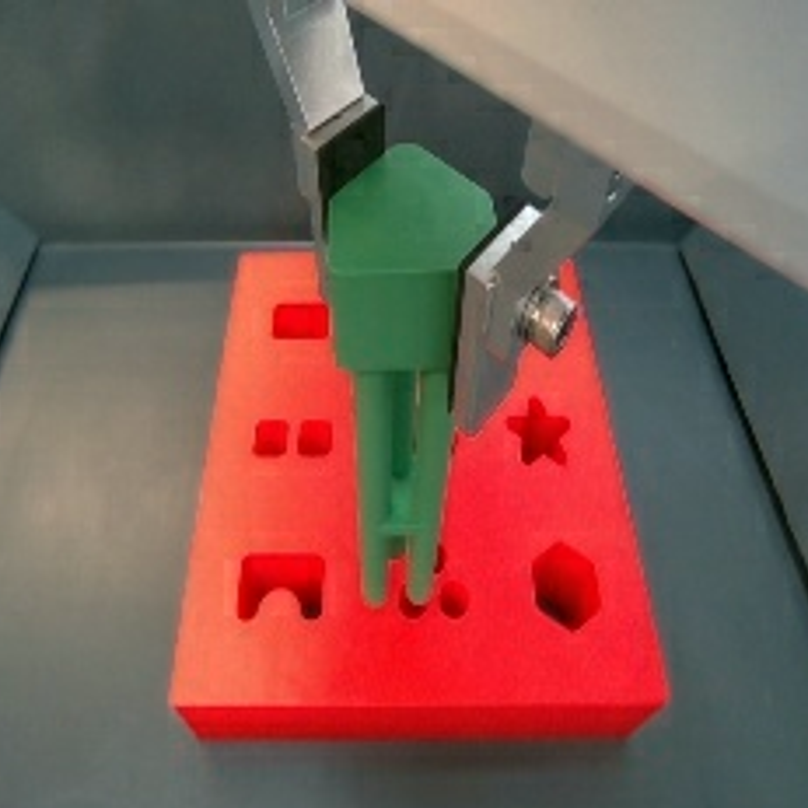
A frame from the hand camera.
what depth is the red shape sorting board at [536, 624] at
26.1 centimetres.
